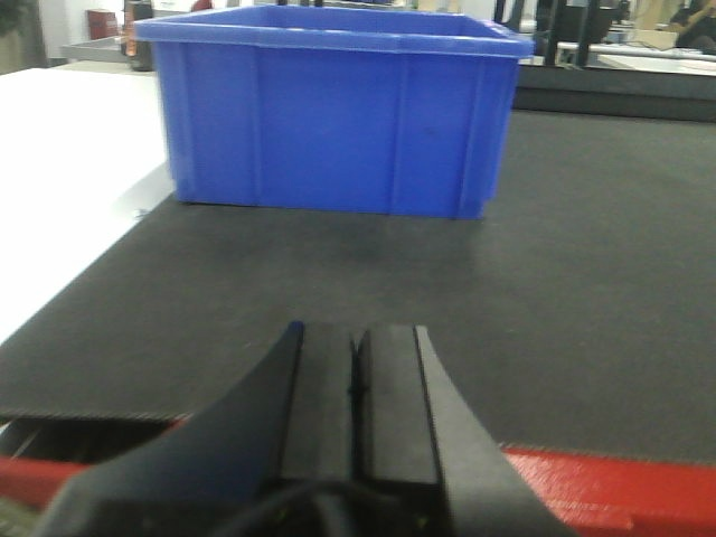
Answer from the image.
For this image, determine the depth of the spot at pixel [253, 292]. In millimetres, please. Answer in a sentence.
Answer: The camera is 404 millimetres from the spot at pixel [253, 292].
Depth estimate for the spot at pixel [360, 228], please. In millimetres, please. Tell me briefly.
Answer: 514 millimetres or so.
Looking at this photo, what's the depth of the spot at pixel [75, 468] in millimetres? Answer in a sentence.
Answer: The depth is 253 millimetres.
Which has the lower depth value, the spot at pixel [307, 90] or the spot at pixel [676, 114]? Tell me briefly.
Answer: Closer: the spot at pixel [307, 90]
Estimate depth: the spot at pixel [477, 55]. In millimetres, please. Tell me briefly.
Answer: Close to 466 millimetres.
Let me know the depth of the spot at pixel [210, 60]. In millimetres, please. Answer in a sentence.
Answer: Its depth is about 479 millimetres.
